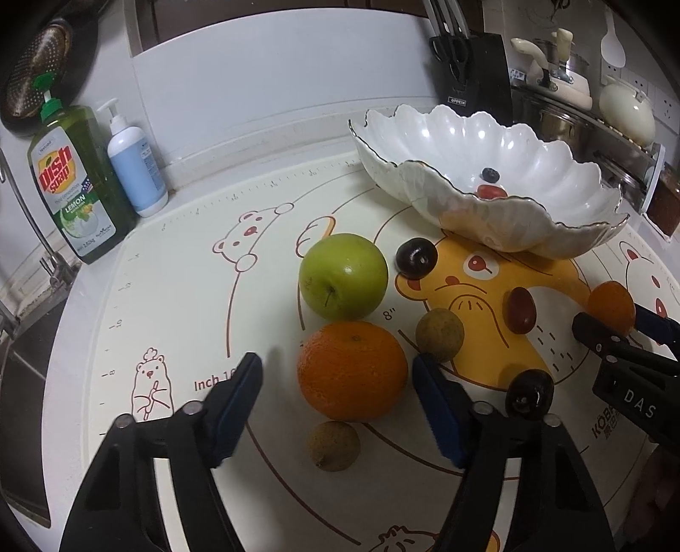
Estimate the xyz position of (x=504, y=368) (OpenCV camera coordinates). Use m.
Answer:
(0.094, 0.045, 0.120)

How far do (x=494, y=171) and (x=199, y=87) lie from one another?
0.41 metres

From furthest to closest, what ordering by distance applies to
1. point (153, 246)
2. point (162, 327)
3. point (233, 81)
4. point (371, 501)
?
point (233, 81) → point (153, 246) → point (162, 327) → point (371, 501)

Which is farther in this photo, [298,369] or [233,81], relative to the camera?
[233,81]

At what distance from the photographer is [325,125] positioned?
37.4 centimetres

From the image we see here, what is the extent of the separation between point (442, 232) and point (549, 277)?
0.10 meters

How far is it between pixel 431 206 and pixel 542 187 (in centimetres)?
21.9

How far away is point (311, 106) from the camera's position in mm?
354

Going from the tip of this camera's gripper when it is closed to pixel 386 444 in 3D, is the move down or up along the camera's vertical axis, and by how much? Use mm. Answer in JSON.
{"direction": "down", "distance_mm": 38}

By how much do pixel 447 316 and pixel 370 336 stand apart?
4.6 cm

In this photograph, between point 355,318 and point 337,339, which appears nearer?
point 337,339

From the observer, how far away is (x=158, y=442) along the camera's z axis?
5.7cm

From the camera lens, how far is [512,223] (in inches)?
4.69

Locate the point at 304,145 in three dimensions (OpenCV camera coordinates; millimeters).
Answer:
(-54, -235, 382)

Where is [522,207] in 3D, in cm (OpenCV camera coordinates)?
(9.5, -4.2, 10.4)

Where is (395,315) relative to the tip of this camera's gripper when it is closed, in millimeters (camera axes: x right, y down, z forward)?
(36, -19, 23)

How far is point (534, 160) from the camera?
23.8cm

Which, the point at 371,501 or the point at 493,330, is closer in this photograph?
the point at 371,501

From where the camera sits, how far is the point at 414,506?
83 millimetres

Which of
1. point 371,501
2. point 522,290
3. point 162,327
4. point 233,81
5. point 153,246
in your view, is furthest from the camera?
point 233,81

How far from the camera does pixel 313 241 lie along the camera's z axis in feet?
0.68

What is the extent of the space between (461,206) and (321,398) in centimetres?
12.6

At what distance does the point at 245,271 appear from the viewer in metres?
0.19

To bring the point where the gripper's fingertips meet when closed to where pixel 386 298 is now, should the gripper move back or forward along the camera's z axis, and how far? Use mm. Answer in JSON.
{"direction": "forward", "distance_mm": 33}

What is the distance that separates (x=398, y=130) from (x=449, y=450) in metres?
0.32

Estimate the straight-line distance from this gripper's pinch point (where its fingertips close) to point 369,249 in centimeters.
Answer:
5.8

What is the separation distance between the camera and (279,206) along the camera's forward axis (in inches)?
9.89
